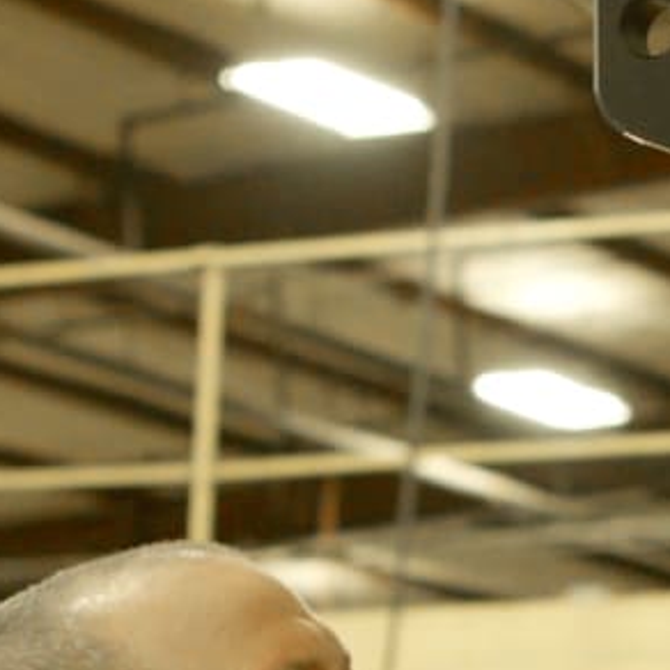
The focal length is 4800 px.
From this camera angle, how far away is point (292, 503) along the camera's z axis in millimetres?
28696

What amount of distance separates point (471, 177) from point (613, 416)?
4.55 m

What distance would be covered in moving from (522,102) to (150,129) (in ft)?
5.85

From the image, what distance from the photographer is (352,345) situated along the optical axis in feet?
84.1

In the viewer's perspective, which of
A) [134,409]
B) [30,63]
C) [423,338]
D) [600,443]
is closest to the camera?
[423,338]

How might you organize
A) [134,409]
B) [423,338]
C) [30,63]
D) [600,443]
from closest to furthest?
1. [423,338]
2. [600,443]
3. [30,63]
4. [134,409]

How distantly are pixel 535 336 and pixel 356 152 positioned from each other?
3882mm

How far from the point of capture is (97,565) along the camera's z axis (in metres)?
2.94

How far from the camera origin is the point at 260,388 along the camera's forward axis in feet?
89.0

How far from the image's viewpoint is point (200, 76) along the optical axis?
21.2 m

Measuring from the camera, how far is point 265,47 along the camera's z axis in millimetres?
20521

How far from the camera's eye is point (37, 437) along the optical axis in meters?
27.8

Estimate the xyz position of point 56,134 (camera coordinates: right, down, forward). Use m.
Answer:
(-1.28, -0.92, 22.06)

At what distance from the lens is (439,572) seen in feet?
95.9

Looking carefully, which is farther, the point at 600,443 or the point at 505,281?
the point at 505,281

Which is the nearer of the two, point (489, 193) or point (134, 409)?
point (489, 193)

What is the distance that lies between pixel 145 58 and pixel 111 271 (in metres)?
6.52

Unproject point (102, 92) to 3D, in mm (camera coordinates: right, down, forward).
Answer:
(-1040, -1082, 21471)

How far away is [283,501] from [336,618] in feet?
47.4

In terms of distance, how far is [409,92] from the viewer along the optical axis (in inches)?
813

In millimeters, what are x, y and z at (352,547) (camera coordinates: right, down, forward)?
(101, 1242, 28113)

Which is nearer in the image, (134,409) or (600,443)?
(600,443)

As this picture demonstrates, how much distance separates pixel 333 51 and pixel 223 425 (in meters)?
6.88
